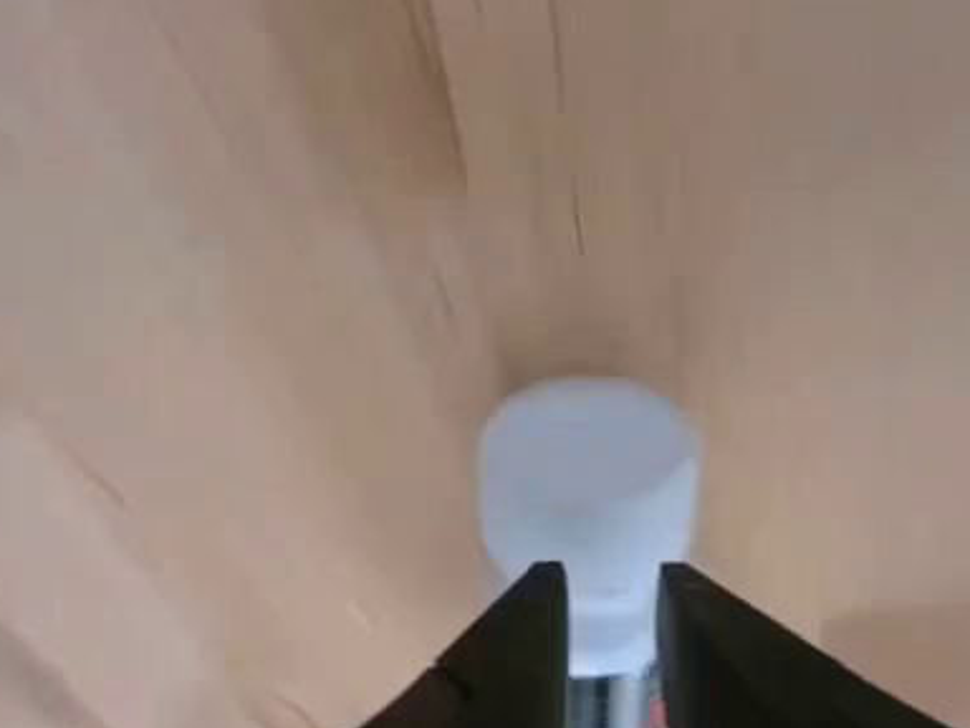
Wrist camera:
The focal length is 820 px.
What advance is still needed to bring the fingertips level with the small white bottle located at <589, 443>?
1.9 cm or so.
